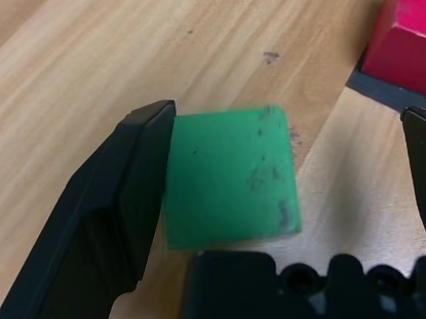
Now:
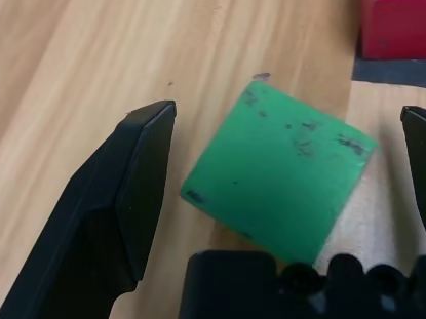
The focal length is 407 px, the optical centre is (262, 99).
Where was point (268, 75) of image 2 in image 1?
[277, 56]
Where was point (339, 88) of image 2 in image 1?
[332, 89]
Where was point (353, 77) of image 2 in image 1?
[347, 84]
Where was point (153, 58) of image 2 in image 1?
[182, 5]
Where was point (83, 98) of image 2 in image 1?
[108, 16]
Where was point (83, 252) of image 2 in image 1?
on the gripper
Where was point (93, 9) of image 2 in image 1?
out of view
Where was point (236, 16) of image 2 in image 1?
out of view
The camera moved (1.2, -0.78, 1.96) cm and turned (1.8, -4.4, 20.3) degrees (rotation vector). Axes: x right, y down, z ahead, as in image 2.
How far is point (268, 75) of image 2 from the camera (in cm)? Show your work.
Match in image 1: (277, 56)
Lens distortion: small
Without the rotation = (277, 56) rotated by (-1.8, 4.4, -20.3) degrees = (294, 60)
Disparity in x = 294 - 268 = 26 px
Pixels from centre = 294 - 262 = 32 px
Depth = (focal length * move right - pixels from centre * move ahead) / disparity = (407 * 1.2 - 32 * 1.96) / 26 = (488.4 - 62.72) / 26 = 425.68 / 26 = 16.4 cm
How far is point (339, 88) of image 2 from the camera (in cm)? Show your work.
Match in image 1: (332, 89)
Lens distortion: small
Without the rotation = (332, 89) rotated by (-1.8, 4.4, -20.3) degrees = (358, 72)
Disparity in x = 358 - 339 = 19 px
Pixels from centre = 358 - 262 = 96 px
Depth = (focal length * move right - pixels from centre * move ahead) / disparity = (407 * 1.2 - 96 * 1.96) / 19 = (488.4 - 188.16) / 19 = 300.24 / 19 = 15.8 cm
